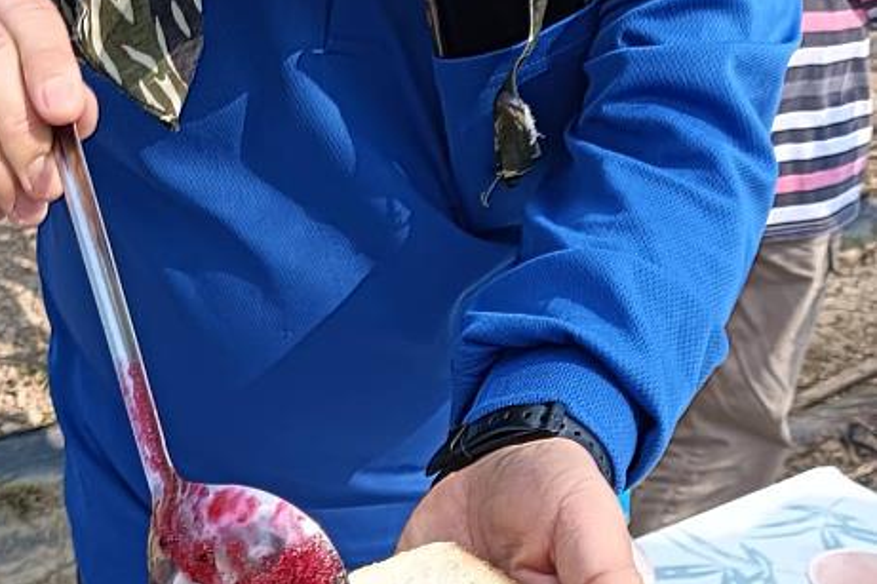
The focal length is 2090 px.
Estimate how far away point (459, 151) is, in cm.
71.5
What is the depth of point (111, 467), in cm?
83.0
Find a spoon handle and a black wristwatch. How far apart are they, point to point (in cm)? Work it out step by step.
Spoon handle: at (115, 309), depth ~ 61.2 cm
Black wristwatch: at (516, 432), depth ~ 63.1 cm
Offset in the image plane ~ 12.5 cm
Depth offset = 63.1 - 61.2 = 1.9 cm
Total distance = sqrt(offset in the image plane**2 + depth offset**2) = sqrt(12.5**2 + 1.9**2) = 12.6 cm
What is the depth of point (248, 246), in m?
0.733
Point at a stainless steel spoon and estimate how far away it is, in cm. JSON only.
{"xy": [208, 529], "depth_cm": 60.7}
